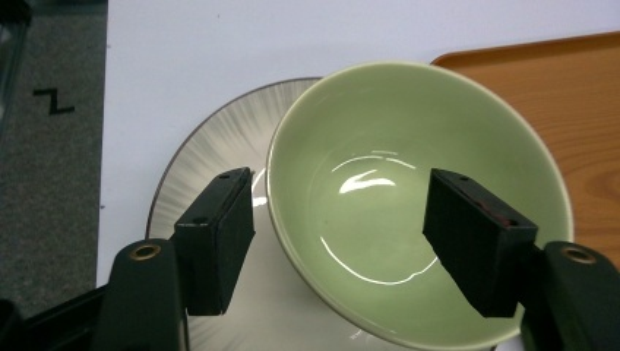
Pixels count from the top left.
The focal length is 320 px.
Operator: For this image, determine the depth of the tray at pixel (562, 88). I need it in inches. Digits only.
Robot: 9.5
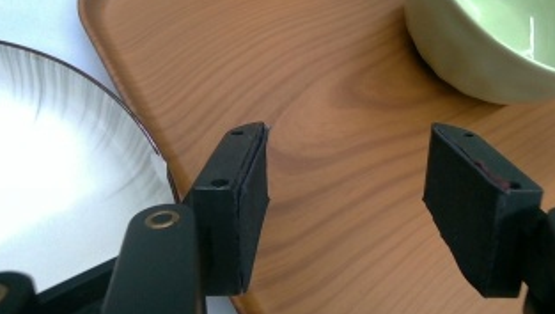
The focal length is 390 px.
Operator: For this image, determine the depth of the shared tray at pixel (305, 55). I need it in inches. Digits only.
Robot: 7.9
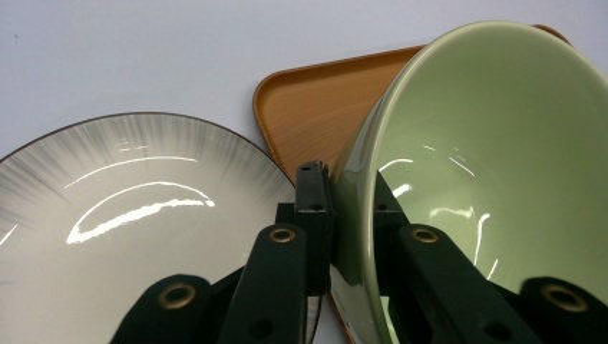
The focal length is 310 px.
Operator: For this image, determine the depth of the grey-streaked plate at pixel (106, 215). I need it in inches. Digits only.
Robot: 7.0
